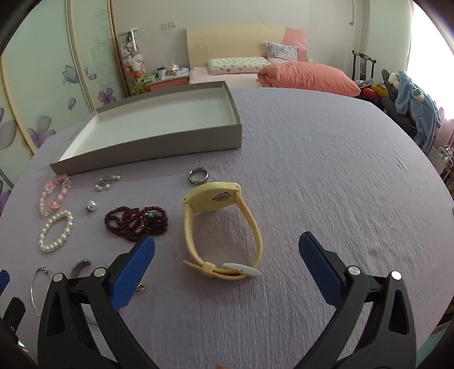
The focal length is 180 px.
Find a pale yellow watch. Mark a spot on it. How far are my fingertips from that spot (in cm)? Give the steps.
Where the fingertips would meet: pixel (227, 232), depth ~ 12.9 cm
Pale yellow watch: pixel (212, 196), depth ~ 13.4 cm
Ahead = object depth - fingertip depth = 13.4 - 12.9 = 0.5 cm
Right of the fingertips ~ -1.2 cm
Down from the fingertips ~ -2.7 cm
Distance = sqrt(ahead**2 + right**2 + down**2) = sqrt(0.5**2 + (-1.2)**2 + (-2.7)**2) = 3.0 cm
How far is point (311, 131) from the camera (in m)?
0.244
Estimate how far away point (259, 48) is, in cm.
161.2
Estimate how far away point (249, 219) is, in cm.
12.8
